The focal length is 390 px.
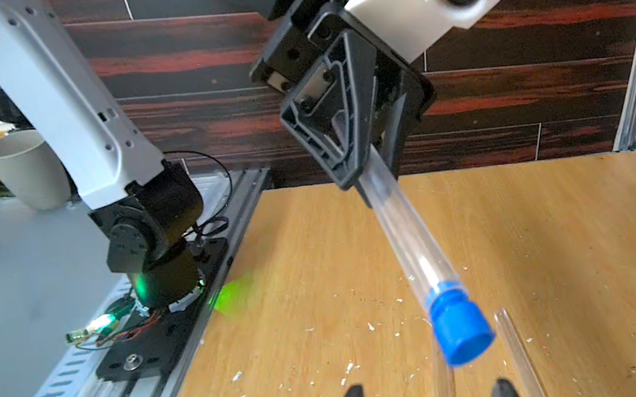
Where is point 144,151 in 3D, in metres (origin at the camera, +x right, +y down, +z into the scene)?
(-0.167, -0.046, 0.459)

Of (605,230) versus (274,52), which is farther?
(605,230)

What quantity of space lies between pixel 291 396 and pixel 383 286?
0.15 meters

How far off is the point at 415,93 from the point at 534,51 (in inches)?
22.11

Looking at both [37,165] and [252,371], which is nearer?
[252,371]

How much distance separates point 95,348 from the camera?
507 millimetres

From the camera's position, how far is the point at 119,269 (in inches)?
19.19

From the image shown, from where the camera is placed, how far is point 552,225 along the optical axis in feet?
1.66

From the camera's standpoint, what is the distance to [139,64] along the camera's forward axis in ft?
2.50

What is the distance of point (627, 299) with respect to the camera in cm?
37.7

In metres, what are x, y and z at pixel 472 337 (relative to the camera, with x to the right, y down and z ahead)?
(0.045, 0.038, 0.109)

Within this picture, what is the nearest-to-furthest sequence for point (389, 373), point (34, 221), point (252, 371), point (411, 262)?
point (411, 262)
point (389, 373)
point (252, 371)
point (34, 221)

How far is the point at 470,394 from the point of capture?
344mm

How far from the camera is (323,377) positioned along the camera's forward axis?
402mm

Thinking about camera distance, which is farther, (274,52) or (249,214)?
(249,214)

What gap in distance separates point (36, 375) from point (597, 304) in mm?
595

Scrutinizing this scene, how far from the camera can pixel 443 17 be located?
200 mm

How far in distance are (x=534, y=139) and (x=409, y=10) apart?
0.62 m

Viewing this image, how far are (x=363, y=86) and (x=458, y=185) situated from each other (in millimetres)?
499

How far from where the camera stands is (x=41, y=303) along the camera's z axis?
0.60m

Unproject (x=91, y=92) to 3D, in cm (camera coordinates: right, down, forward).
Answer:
(-19.9, -9.3, 42.6)

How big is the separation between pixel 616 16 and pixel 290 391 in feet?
2.44

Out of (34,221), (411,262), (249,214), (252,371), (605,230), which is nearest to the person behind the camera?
(411,262)
